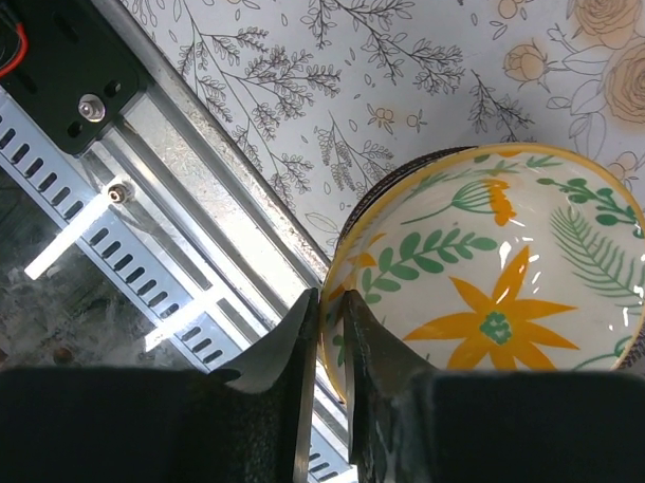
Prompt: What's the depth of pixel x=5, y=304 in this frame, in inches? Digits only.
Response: 12.0

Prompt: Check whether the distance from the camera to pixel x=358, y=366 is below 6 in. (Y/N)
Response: Y

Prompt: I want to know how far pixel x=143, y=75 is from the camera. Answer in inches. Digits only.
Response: 8.8

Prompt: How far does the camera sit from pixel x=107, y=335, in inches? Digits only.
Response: 11.8

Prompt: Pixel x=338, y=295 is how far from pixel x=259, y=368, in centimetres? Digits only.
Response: 6.8

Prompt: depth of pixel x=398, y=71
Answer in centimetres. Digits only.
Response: 20.4

